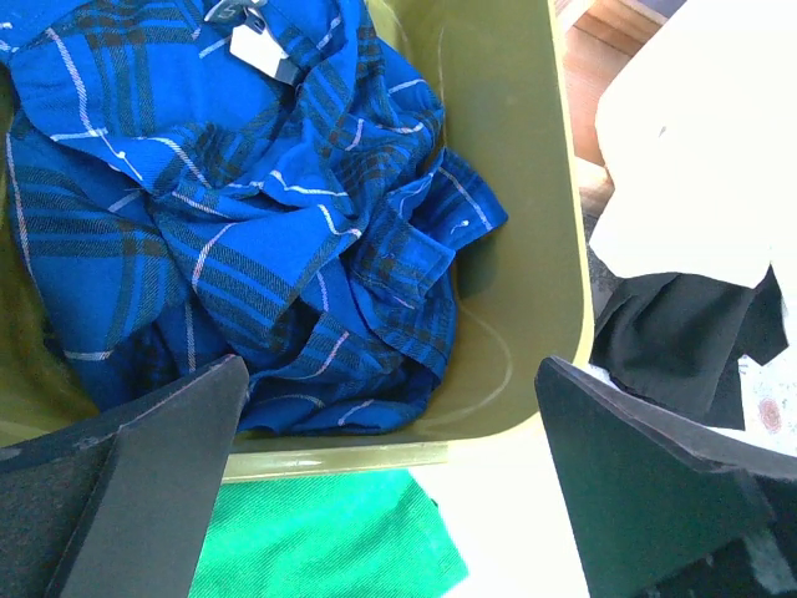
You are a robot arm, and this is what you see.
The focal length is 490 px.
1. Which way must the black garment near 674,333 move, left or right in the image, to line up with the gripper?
left
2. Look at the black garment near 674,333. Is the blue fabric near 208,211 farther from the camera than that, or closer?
closer
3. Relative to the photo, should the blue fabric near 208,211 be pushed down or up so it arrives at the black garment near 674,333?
down
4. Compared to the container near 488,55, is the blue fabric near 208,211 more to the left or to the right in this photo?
left
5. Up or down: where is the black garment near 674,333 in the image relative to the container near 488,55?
down
